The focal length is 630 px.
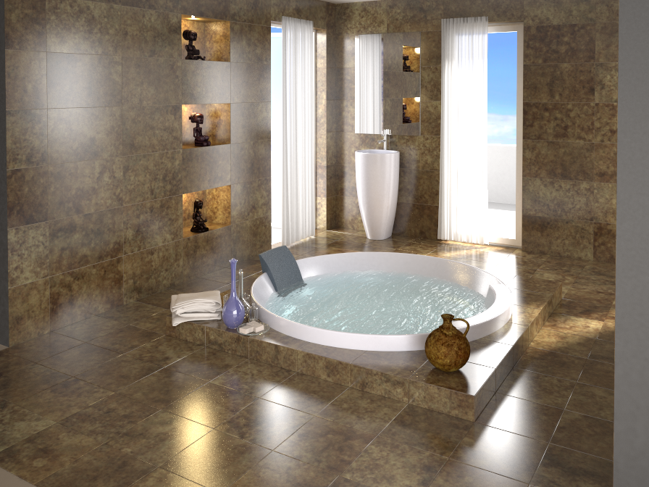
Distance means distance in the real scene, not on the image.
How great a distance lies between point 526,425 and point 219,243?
10.2ft

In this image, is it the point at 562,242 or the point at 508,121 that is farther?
the point at 508,121

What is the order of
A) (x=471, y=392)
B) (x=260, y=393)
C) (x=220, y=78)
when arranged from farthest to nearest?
1. (x=220, y=78)
2. (x=260, y=393)
3. (x=471, y=392)

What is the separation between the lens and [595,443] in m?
2.98

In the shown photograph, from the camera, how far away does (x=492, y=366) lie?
3.43 m

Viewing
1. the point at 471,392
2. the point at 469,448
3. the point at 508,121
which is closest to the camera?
the point at 469,448

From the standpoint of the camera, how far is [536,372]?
3645 mm

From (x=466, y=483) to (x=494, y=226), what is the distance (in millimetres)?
4901

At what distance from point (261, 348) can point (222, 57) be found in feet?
8.89

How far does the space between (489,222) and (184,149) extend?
4.02 meters

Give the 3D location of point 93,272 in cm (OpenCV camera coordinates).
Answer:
(-157, 18, 445)

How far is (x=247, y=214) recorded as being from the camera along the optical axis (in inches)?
228

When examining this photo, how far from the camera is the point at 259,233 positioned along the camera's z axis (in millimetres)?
5981

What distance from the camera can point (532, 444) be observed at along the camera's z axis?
2.98 m

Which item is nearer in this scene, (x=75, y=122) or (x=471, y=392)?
(x=471, y=392)

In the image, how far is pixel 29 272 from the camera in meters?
4.03

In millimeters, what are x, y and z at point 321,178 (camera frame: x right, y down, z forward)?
(-36, -707, 6898)

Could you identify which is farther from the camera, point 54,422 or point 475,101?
point 475,101

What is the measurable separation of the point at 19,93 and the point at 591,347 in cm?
378

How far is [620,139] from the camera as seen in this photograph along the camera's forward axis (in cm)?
196

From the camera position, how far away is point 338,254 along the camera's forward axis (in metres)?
5.24

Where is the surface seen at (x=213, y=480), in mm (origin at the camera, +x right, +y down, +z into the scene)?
(-439, 913, 2753)

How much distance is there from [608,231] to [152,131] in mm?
4017
